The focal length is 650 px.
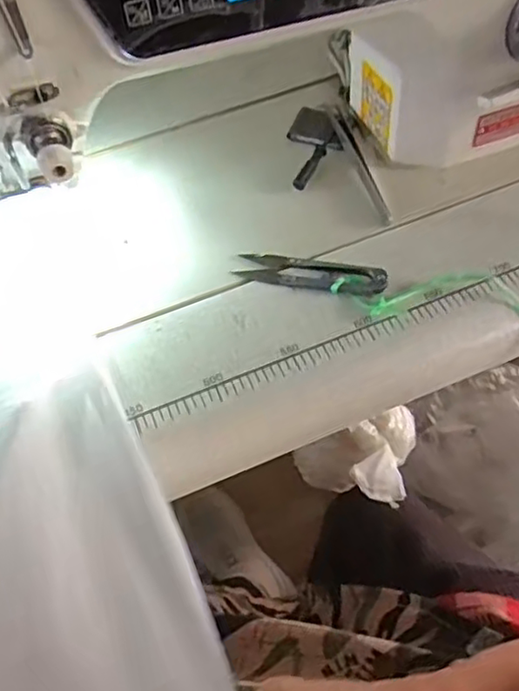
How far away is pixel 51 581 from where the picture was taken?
0.301 m

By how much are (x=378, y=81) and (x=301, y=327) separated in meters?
0.181

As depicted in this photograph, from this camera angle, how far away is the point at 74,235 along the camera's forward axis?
454 mm

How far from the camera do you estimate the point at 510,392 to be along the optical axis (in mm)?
826

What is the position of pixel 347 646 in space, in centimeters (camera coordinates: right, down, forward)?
(5.7, 19.5, 42.5)

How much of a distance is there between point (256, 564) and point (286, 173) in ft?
1.859

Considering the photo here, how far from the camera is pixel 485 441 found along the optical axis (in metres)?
0.849

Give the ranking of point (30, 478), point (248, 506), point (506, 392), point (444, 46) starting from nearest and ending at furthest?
point (30, 478)
point (444, 46)
point (506, 392)
point (248, 506)

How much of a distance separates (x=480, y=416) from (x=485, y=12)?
0.590 m

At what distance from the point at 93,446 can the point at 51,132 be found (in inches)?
6.58

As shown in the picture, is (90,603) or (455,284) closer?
(90,603)

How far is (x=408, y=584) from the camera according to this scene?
49.5 cm

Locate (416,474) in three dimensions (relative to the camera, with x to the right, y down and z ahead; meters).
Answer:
(0.209, 0.171, 0.864)

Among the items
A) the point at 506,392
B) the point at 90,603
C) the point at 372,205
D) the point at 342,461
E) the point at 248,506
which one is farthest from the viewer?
the point at 248,506

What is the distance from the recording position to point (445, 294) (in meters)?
0.402

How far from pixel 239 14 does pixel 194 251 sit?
6.51 inches

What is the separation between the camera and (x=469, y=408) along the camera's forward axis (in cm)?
87.3

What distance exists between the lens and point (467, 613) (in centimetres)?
44.9

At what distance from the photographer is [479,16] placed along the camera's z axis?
37.1 cm

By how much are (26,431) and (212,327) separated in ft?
0.411

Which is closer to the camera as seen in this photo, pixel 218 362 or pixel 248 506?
pixel 218 362

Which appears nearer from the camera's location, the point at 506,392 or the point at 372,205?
the point at 372,205

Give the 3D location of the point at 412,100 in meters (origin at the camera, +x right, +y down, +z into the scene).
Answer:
(0.100, -0.160, 0.419)
